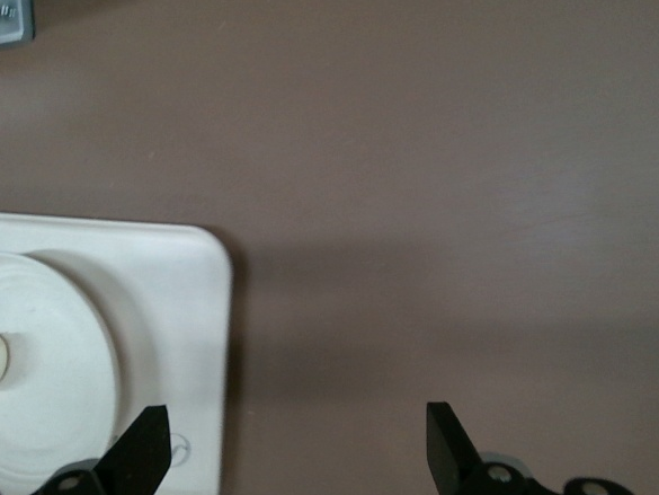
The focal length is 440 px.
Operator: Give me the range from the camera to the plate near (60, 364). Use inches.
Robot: I'd say 13.4 in.
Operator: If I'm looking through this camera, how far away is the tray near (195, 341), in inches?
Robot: Looks like 12.5 in.
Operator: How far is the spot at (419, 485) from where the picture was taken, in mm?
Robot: Around 298 mm.
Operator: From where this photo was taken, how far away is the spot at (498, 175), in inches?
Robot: 11.2 in.
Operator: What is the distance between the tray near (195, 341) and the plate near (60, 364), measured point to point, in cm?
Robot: roughly 11.9 cm
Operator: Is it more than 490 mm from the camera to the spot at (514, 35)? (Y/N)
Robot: N
